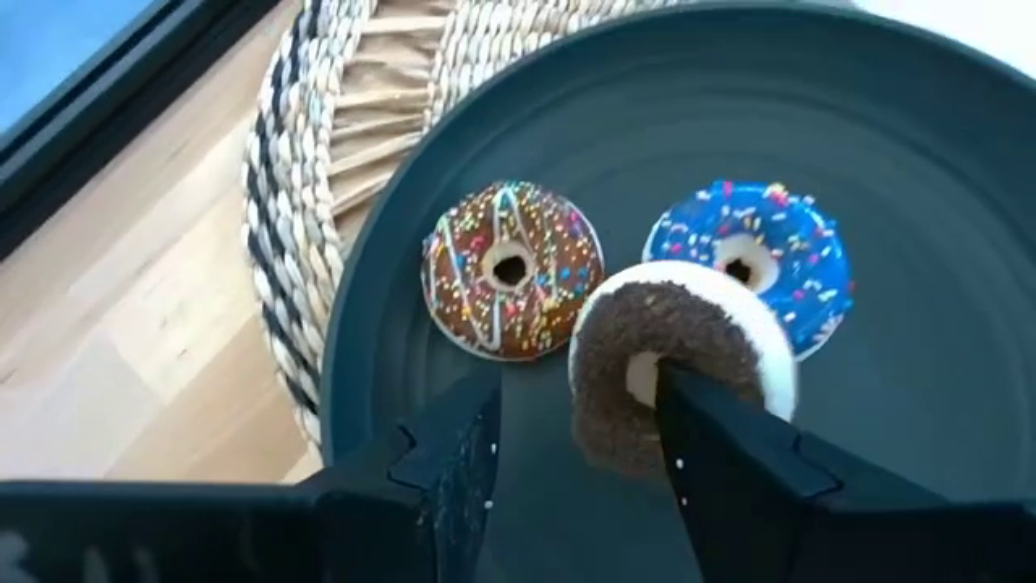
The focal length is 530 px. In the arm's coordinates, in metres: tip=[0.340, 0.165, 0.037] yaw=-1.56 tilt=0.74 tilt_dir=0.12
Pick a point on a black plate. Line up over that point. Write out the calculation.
Black plate: pixel (826, 99)
Spot straight below the gripper: (571, 392)
Gap right in the picture ≈ 0.075 m
Gap up in the picture ≈ 0.083 m
Picture right, in the arm's axes = (cos(yaw), sin(yaw)) = (cos(-1.56), sin(-1.56)) = (0.011, -1.000)
Picture up, in the arm's axes = (-sin(yaw), cos(yaw)) = (1.000, 0.011)
Move = gap right × picture right + gap up × picture up = 0.075 × (0.011, -1.000) + 0.083 × (1.000, 0.011) = (0.084, -0.074) m
Goal = tip + move = (0.340, 0.165) + (0.084, -0.074) = (0.424, 0.091) m
Distance to move = √(0.084² + (-0.074)²) = 0.112 m
Already lined up (within 0.02 m)? 0.112 ≥ 0.02, so no
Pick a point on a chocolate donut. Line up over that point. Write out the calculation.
Chocolate donut: pixel (512, 268)
Spot straight below the gripper: (571, 392)
Gap right in the picture ≈ -0.015 m
Gap up in the picture ≈ 0.036 m
Picture right, in the arm's axes = (cos(yaw), sin(yaw)) = (cos(-1.56), sin(-1.56)) = (0.011, -1.000)
Picture up, in the arm's axes = (-sin(yaw), cos(yaw)) = (1.000, 0.011)
Move = gap right × picture right + gap up × picture up = -0.015 × (0.011, -1.000) + 0.036 × (1.000, 0.011) = (0.036, 0.015) m
Goal = tip + move = (0.340, 0.165) + (0.036, 0.015) = (0.376, 0.180) m
Distance to move = √(0.036² + 0.015²) = 0.039 m
Already lined up (within 0.02 m)? 0.039 ≥ 0.02, so no
